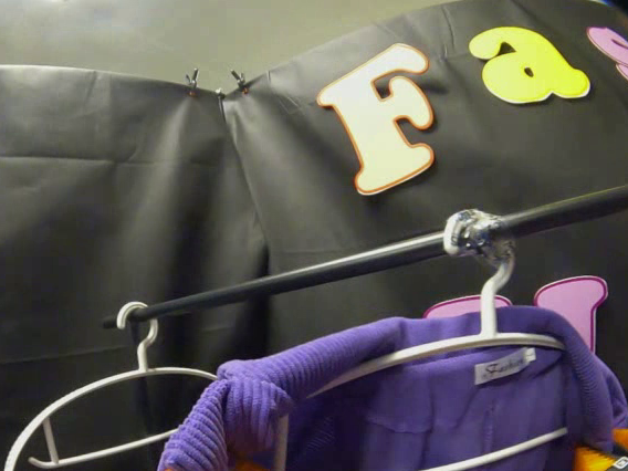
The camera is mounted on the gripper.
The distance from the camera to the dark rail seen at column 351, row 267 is 25.3 centimeters.
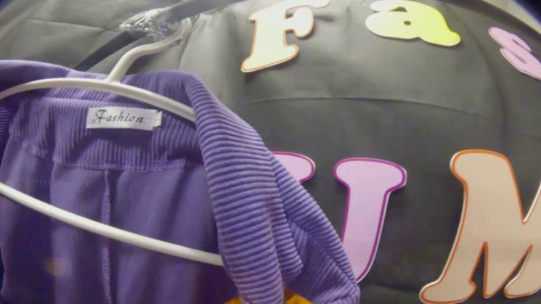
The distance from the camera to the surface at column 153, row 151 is 14.2 centimeters.
